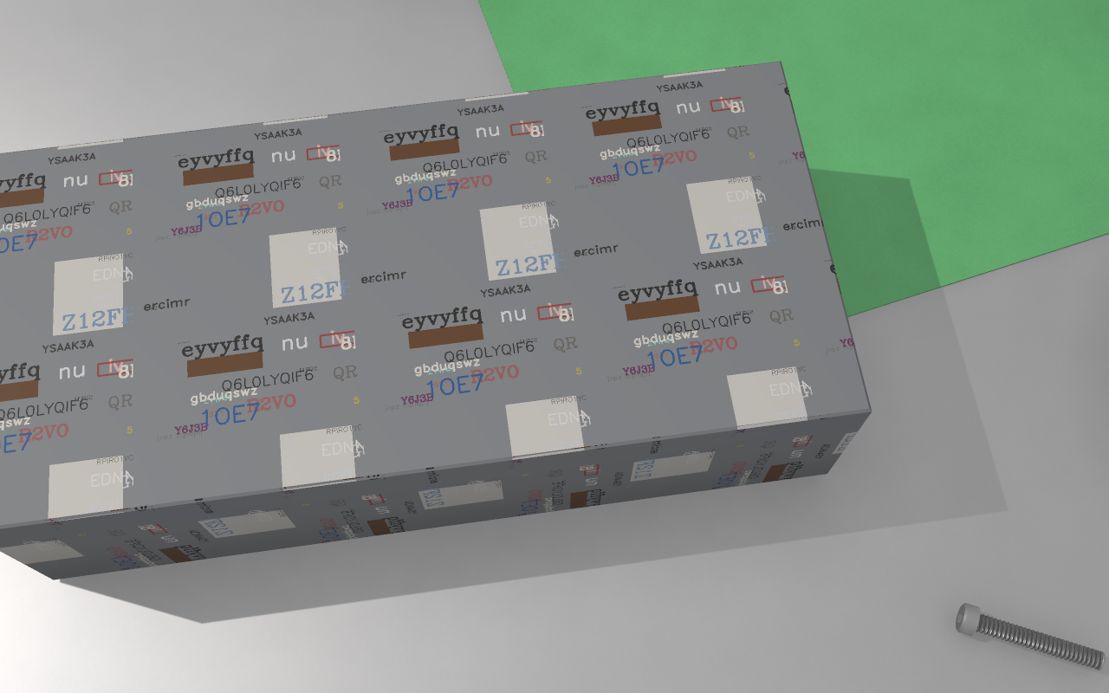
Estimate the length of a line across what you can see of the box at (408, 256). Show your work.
True span ≈ 13.1 cm
Endpoints: (391, 107), (441, 526)
Span in the image = √((441 - 391)² + (526 - 107)²) = 422 px
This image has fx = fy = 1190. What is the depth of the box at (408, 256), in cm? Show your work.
Depth = focal length · true span / span in the image = 1190 · 13.1 / 422 = 36.9 cm
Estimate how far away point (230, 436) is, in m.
0.33
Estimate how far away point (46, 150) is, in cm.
36.6
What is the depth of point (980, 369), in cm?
40.4
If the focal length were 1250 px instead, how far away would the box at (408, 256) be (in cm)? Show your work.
Depth = focal length · true span / span in the image = 1250 · 13.1 / 422 = 38.8 cm
